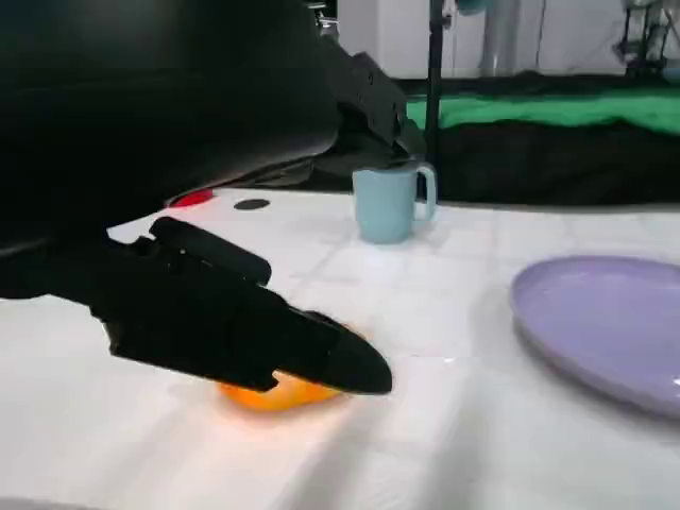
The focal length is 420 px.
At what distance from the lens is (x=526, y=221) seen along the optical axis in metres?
0.522

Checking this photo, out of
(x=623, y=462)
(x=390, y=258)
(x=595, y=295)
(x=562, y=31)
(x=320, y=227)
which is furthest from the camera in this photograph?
(x=562, y=31)

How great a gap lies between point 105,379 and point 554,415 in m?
0.310

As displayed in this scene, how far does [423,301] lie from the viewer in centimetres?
37.5

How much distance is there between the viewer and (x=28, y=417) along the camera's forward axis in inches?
11.08

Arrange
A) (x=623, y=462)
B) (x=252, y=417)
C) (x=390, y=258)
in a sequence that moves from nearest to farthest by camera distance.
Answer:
(x=623, y=462) → (x=252, y=417) → (x=390, y=258)

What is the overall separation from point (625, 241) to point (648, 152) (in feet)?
1.116

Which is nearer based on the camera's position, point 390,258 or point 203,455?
point 203,455

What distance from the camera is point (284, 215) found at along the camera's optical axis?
619 mm

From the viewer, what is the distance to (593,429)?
0.778 feet

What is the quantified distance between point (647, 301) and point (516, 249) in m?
0.136

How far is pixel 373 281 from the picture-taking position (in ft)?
1.362

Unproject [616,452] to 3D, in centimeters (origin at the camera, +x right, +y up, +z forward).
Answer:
(14.6, -10.6, 22.3)

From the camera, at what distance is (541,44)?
1.874 metres

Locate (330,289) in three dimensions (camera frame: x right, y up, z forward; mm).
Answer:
(-14, -32, 407)

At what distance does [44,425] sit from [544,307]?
0.378 meters

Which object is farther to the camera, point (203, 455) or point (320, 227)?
point (320, 227)

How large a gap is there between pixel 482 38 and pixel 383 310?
1.558 meters

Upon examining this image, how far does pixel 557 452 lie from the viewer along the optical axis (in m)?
0.225

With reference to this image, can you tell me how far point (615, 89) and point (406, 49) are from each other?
974mm

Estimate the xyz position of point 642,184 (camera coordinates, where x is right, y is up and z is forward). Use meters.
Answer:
(0.497, 0.122, 0.694)

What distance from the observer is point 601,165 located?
0.696 meters
